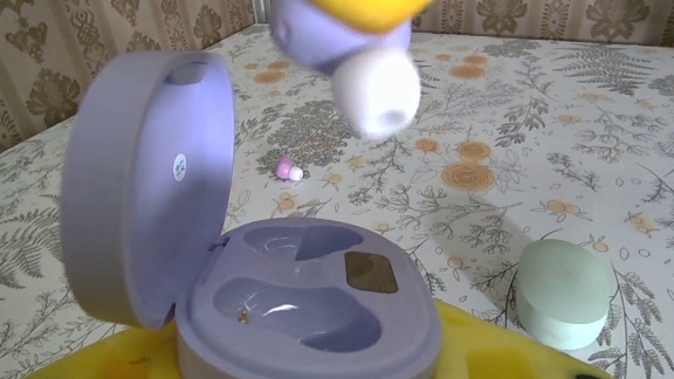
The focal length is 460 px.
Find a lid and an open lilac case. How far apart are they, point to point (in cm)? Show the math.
Lid: pixel (148, 190), depth ≈ 7.0 cm
Open lilac case: pixel (311, 336), depth ≈ 6.5 cm
Offset in the image plane ≈ 3.3 cm
Depth offset = 7.0 − 6.5 = 0.5 cm
Straight-line distance = √(offset in the image plane² + depth offset²) = √(3.3² + 0.5²) = 3.3 cm
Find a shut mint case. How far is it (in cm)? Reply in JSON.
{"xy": [559, 291], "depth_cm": 22.3}
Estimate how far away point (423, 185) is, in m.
0.35
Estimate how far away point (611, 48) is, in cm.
54.4
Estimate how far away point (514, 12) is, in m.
0.65
